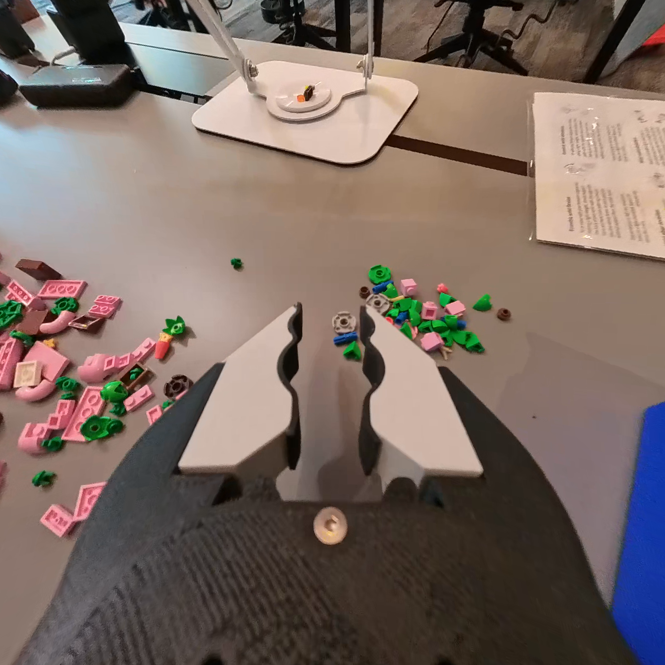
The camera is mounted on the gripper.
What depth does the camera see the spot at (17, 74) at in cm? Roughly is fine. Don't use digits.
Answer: forty-two centimetres
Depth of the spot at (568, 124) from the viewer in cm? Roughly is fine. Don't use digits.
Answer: twenty-seven centimetres
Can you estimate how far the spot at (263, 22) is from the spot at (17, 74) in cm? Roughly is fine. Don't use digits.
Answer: two hundred ninety centimetres
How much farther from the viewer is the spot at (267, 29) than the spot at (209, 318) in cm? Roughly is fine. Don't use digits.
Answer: two hundred seven centimetres
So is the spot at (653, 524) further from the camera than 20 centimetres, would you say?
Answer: nope
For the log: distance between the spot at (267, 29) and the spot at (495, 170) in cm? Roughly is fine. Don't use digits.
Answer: three hundred sixteen centimetres
